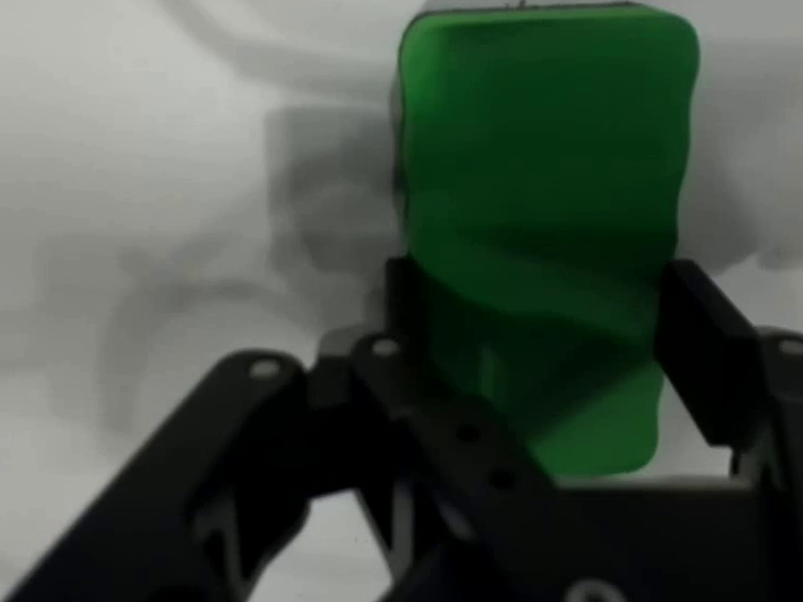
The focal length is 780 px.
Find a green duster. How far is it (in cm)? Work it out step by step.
Pixel: (547, 114)
Edges: (402, 231), (676, 243)
Span in the image = √((676 - 402)² + (243 - 231)²) = 274 px
True span ≈ 5.5 cm
Depth = focal length · true span / span in the image = 780 · 5.5 / 274 = 15.7 cm
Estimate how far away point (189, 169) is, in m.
0.163
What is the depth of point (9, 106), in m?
0.156
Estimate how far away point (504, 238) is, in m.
0.155
